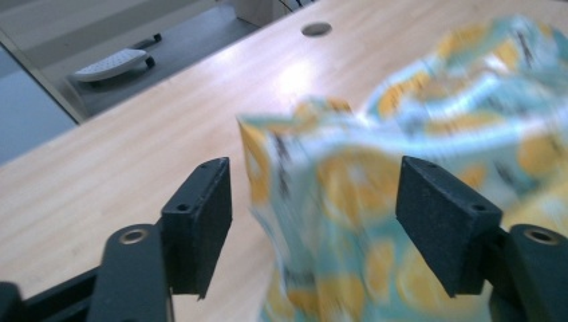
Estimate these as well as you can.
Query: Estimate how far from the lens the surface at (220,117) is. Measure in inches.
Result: 14
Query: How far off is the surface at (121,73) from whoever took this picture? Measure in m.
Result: 1.62
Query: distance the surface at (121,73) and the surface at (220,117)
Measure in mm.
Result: 1578
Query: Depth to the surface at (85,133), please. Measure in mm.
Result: 390
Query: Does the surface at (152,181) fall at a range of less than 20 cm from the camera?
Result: no
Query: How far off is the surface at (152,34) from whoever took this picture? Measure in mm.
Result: 1278
